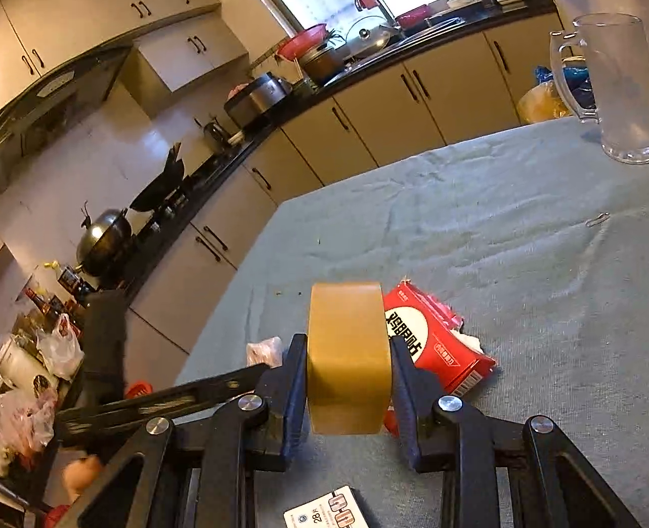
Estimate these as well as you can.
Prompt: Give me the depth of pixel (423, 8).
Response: Approximately 118.0 centimetres

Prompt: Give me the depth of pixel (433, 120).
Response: Approximately 119.8 centimetres

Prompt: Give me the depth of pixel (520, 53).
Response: Approximately 80.7 centimetres

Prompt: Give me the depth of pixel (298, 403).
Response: Approximately 8.6 centimetres

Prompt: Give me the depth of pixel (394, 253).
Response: Approximately 32.2 centimetres

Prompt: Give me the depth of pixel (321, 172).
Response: Approximately 165.7 centimetres

